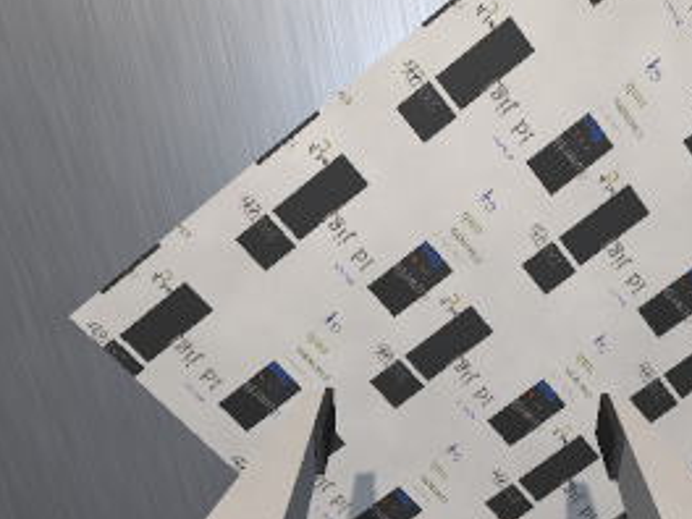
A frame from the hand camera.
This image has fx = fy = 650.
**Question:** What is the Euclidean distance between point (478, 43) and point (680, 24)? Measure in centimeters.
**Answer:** ~6.1 centimeters.

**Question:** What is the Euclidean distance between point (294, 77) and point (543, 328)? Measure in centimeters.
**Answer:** ~11.2 centimeters.

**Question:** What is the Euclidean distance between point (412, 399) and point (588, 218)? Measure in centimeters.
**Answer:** ~8.4 centimeters.

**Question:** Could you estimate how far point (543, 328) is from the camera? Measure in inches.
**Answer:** ~8.2 inches.

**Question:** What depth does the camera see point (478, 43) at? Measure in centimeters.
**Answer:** ~18.4 centimeters.

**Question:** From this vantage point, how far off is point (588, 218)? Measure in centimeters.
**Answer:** ~19.6 centimeters.

